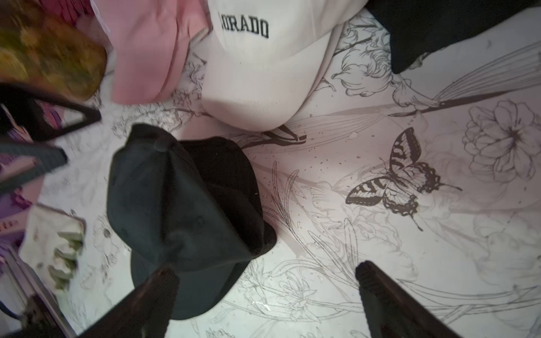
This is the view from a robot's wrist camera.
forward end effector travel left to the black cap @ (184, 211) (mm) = 55
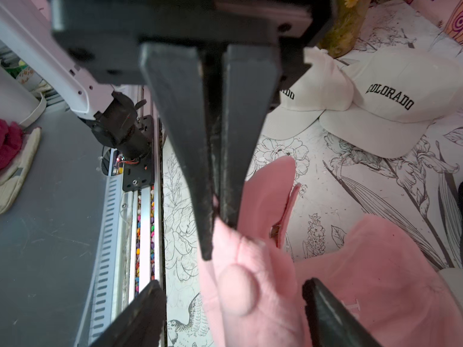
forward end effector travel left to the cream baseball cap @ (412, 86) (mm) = 307
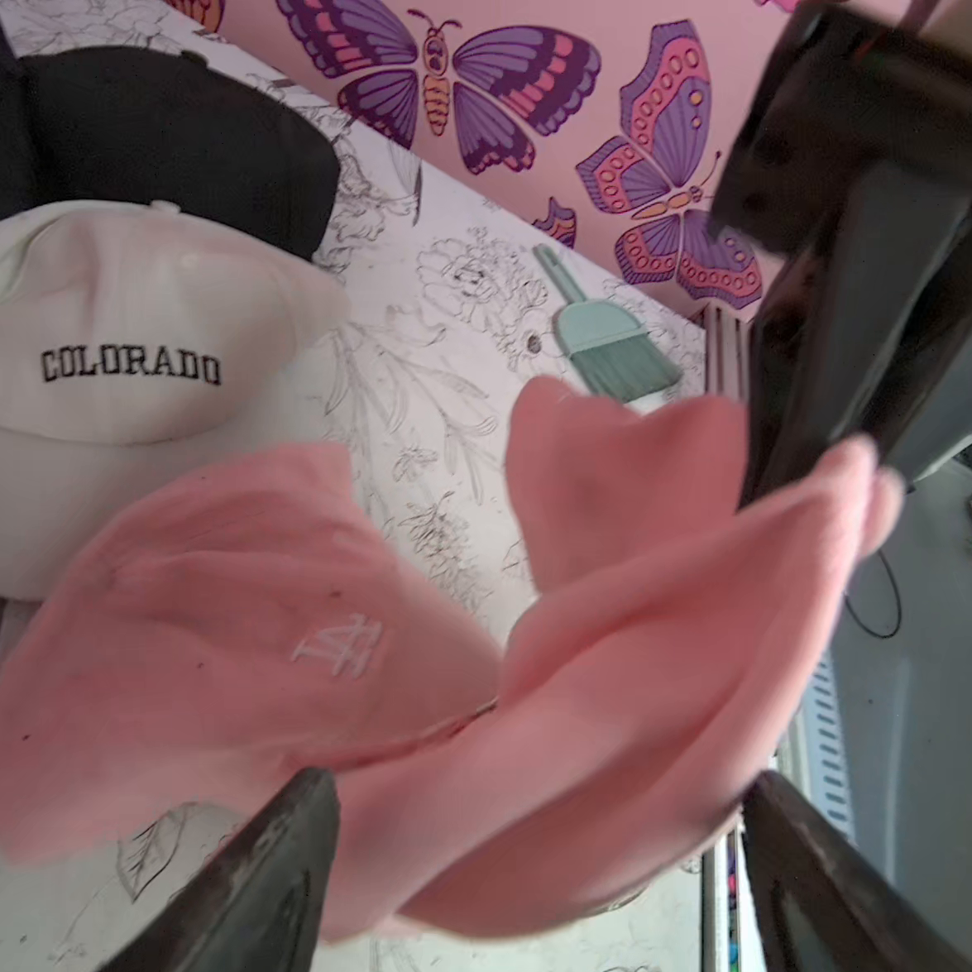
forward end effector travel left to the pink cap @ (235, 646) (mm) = 143
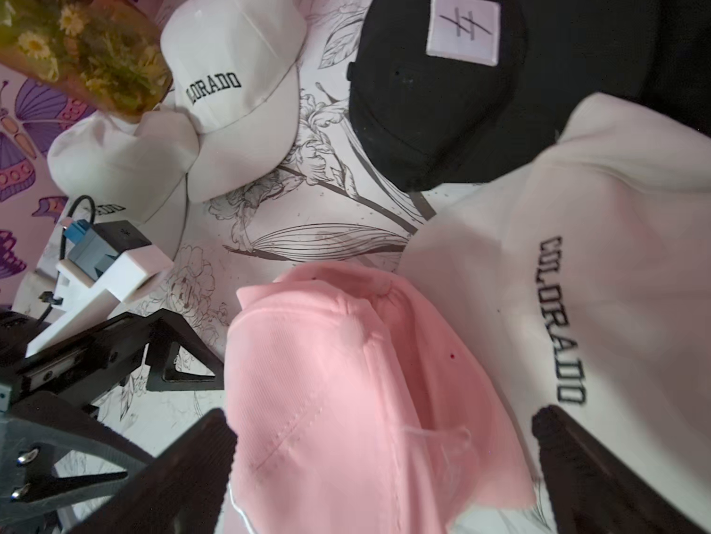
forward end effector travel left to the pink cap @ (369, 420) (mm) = 31
